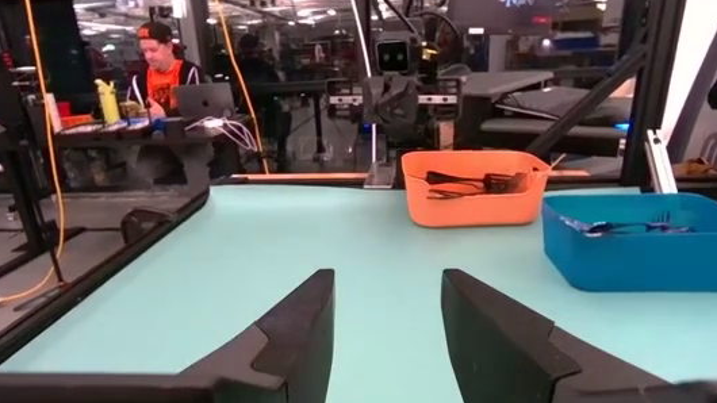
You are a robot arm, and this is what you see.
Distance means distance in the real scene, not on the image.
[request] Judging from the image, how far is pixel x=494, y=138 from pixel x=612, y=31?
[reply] Just about 295 cm.
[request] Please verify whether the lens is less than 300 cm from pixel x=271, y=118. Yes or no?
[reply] no
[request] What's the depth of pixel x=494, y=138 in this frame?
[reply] Pixel x=494, y=138 sits about 107 cm away.
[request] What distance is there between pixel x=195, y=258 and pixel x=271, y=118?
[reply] Close to 322 cm.
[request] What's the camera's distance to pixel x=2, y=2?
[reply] Estimated at 326 cm.
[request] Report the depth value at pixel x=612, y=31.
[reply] It's roughly 332 cm from the lens.
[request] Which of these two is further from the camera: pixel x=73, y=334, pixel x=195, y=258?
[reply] Pixel x=195, y=258 is more distant.
